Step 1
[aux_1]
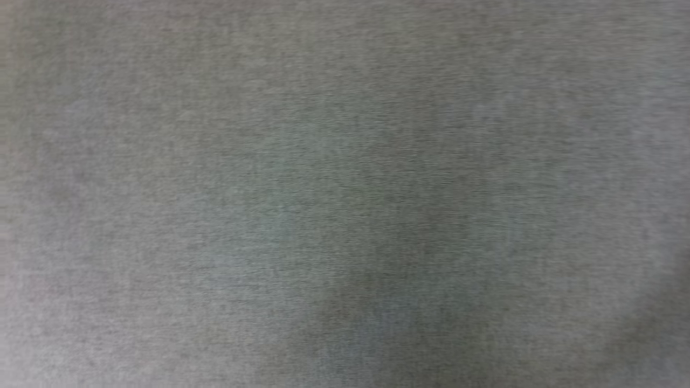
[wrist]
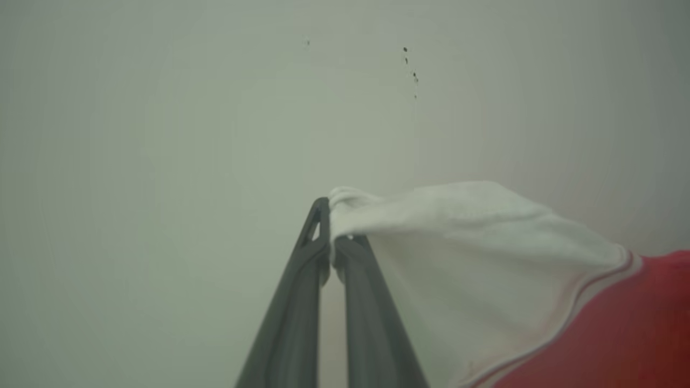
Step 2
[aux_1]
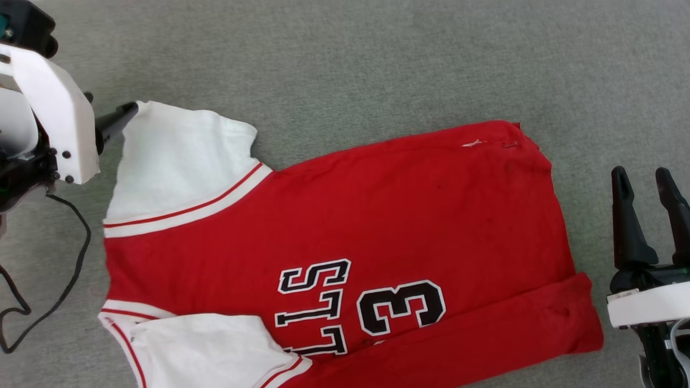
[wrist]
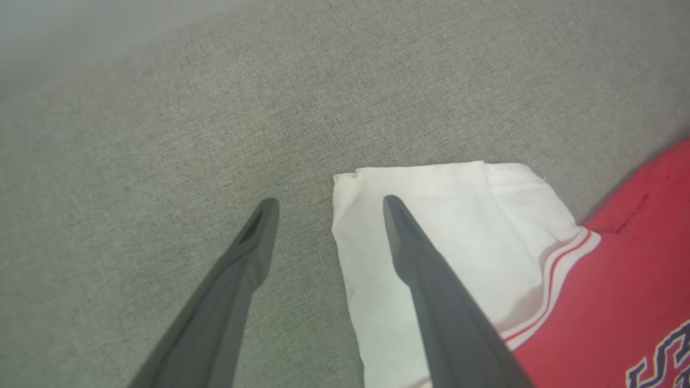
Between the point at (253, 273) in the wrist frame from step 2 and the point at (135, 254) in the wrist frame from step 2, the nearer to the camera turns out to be the point at (253, 273) in the wrist frame from step 2.
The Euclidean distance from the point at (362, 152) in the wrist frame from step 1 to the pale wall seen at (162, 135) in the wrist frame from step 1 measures 242 mm.
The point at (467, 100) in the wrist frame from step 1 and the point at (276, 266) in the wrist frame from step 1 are 235 mm apart.
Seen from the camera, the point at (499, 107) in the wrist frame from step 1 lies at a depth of 251 mm.
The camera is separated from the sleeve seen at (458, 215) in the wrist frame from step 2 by 157 mm.
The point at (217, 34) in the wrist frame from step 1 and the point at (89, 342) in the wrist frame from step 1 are 362 mm apart.
